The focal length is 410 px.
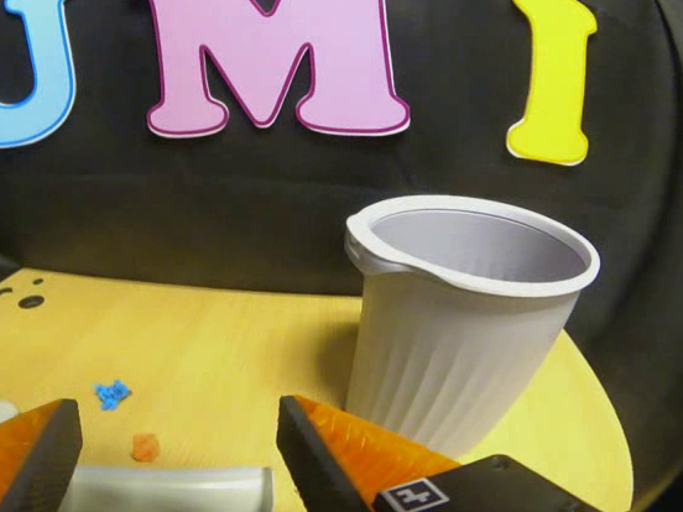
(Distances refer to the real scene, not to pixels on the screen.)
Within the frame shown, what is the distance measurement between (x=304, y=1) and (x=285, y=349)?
0.530 m

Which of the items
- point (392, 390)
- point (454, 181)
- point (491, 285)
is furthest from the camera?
point (454, 181)

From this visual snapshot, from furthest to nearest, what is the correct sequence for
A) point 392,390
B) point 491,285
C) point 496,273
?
point 496,273 → point 392,390 → point 491,285

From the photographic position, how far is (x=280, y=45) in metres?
0.454

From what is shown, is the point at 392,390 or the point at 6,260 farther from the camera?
the point at 6,260

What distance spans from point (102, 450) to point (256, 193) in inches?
17.16

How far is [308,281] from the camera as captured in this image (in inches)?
25.56

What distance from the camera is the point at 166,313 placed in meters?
0.572

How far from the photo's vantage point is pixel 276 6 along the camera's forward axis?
1.391 feet

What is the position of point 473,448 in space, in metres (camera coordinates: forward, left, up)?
(0.341, -0.155, -0.208)

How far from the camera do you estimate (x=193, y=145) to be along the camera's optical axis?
0.510 m

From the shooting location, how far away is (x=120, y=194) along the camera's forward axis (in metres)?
0.536

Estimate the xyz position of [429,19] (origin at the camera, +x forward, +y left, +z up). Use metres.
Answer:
(0.455, -0.163, 0.350)

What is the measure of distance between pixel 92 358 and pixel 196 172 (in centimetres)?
33.9

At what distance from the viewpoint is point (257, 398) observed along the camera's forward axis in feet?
1.418

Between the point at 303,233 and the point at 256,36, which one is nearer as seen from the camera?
the point at 256,36

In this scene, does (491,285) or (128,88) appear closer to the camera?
(491,285)

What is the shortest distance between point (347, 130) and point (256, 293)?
0.335m

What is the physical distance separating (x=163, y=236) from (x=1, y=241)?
1.182 ft

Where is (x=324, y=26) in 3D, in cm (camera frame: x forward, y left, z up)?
(44.8, -0.9, 33.5)

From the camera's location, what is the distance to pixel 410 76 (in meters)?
0.495

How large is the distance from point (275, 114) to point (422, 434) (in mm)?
462

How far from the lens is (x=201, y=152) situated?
0.518 meters
